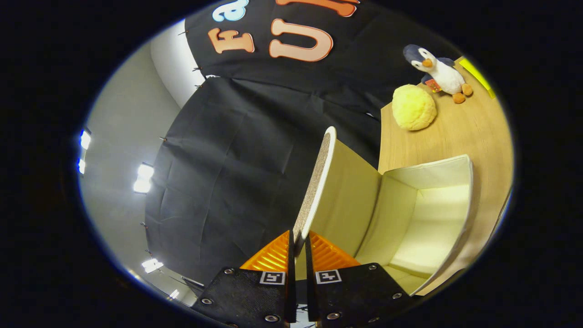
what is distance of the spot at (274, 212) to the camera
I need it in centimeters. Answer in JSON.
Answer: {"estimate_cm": 91.3}
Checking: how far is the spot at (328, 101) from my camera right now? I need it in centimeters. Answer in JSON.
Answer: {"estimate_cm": 100.1}
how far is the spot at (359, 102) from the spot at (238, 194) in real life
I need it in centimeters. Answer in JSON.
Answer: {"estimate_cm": 111.2}
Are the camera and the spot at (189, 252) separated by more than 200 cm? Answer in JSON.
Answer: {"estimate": false}
